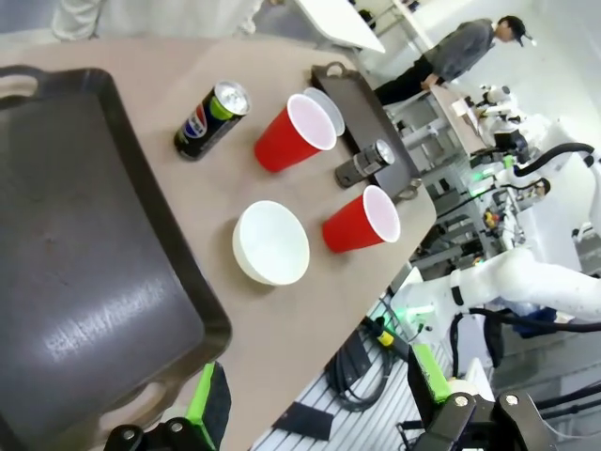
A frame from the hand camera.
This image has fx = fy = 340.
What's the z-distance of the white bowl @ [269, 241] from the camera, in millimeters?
About 478 millimeters
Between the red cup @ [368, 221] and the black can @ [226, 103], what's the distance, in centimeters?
About 27.7 centimeters
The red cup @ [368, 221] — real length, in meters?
About 0.129 meters
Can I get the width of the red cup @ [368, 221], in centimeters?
About 8.1 centimeters
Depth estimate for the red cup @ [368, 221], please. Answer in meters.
About 0.518 meters
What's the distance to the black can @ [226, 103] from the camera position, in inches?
About 14.5 inches
